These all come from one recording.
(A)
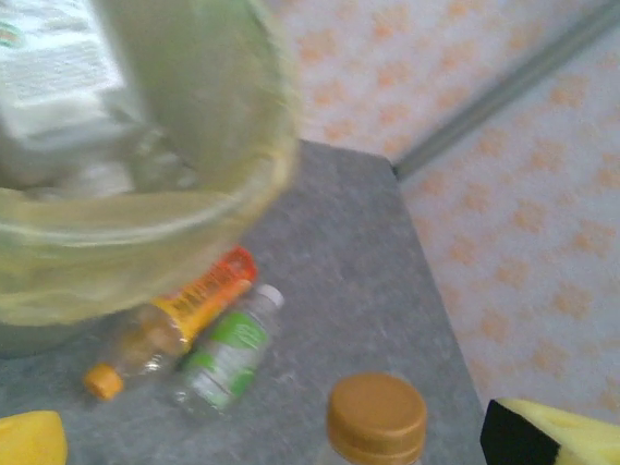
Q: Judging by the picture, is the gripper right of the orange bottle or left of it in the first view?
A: Right.
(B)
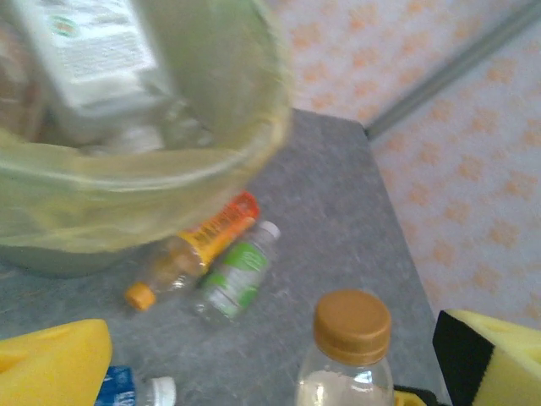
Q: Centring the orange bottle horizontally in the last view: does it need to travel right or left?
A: Right.
